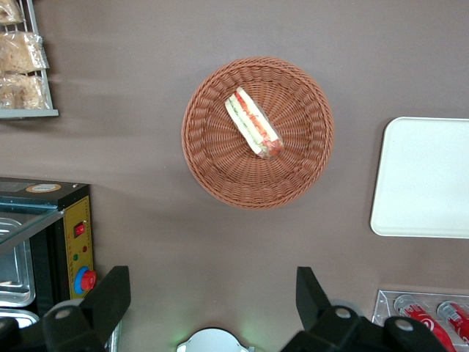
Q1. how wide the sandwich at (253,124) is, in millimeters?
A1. About 53 millimeters.

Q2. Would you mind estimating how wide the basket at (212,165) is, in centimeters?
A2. About 29.3 centimeters.

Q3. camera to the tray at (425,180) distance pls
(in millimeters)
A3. About 618 millimeters.

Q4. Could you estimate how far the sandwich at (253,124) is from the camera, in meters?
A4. About 0.497 meters.

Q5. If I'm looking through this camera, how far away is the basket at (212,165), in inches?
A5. About 24.0 inches.

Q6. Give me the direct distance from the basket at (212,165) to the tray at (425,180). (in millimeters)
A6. About 465 millimeters.

